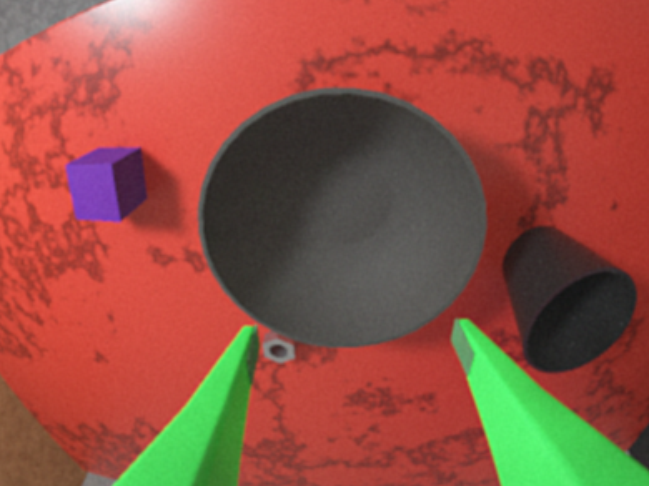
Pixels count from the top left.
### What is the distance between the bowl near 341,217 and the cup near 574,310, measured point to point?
About 19 cm

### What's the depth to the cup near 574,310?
About 23 cm

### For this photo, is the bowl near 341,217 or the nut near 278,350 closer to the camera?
The bowl

